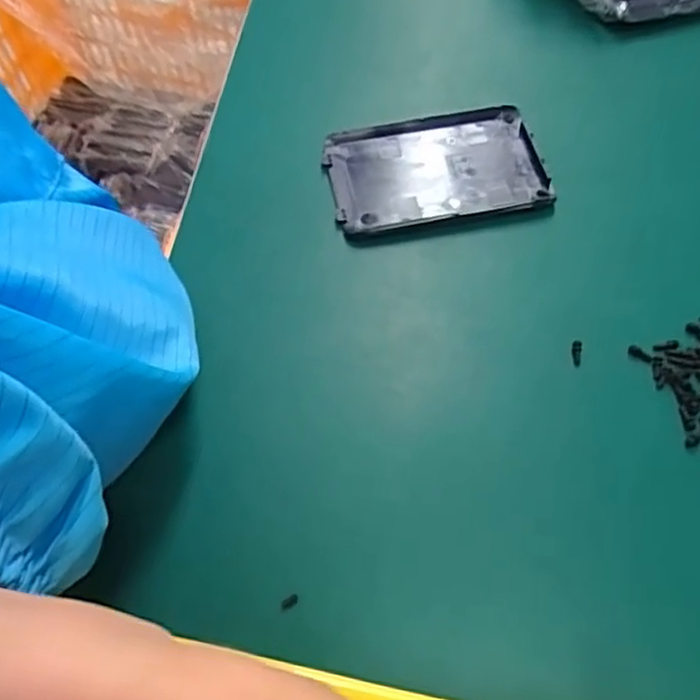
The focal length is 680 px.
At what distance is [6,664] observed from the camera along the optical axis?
0.10 meters

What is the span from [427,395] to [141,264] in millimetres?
136

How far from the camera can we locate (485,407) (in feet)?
0.98

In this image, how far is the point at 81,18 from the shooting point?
3.495 ft

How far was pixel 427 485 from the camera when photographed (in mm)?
296

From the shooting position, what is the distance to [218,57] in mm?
1012

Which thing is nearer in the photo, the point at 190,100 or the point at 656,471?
the point at 656,471

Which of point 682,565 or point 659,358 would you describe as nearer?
point 682,565

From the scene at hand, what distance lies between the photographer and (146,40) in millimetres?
1043

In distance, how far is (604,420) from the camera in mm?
296

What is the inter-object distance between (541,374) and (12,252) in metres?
0.22

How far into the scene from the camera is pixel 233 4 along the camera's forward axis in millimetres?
961

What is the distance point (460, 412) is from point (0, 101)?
230 mm

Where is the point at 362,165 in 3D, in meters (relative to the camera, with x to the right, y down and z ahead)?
(0.007, -0.098, 0.356)

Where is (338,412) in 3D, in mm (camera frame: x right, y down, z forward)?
(-5, 29, 309)

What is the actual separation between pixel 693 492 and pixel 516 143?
19.6 centimetres

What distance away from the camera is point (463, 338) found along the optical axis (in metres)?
0.31

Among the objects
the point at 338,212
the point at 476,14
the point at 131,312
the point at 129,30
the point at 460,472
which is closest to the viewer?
the point at 131,312

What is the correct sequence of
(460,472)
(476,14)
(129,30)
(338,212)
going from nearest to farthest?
(460,472) < (338,212) < (476,14) < (129,30)

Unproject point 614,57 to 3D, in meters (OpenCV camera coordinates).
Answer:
(0.157, -0.173, 0.393)

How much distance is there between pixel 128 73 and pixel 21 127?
0.92 meters

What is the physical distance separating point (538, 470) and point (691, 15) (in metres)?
0.31

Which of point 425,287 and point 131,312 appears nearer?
point 131,312
